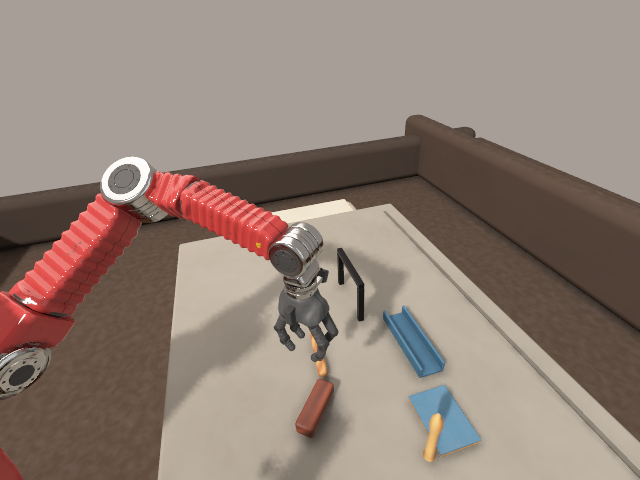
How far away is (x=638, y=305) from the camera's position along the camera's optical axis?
1.868 meters

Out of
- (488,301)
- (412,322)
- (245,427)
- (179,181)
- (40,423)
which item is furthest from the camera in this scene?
(40,423)

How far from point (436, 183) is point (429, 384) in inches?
115.30

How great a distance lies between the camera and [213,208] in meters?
0.583

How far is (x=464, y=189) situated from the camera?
3.088 metres

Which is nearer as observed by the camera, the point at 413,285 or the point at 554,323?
the point at 413,285

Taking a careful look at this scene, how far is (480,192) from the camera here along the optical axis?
9.495ft

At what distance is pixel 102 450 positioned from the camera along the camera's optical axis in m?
1.565

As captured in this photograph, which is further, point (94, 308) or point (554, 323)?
point (94, 308)

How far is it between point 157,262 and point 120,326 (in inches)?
26.73

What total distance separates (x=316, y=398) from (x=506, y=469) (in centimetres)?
41.4

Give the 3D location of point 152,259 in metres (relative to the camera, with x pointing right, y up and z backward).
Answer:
(-1.361, -0.158, -2.812)

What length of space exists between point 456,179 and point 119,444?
307.1 centimetres

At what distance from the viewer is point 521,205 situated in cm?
250.2

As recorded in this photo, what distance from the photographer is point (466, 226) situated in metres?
2.960

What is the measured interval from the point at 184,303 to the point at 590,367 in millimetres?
1990

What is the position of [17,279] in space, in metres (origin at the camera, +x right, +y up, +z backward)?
(-2.349, -0.307, -2.688)

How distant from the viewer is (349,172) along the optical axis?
3567mm

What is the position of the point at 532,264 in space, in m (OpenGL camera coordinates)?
(1.527, -0.176, -2.487)

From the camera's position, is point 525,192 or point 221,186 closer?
point 525,192

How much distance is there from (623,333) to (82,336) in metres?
3.185

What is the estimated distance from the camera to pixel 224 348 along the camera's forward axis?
1.002 meters

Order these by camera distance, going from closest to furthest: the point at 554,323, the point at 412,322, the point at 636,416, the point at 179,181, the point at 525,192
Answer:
the point at 179,181, the point at 412,322, the point at 636,416, the point at 554,323, the point at 525,192
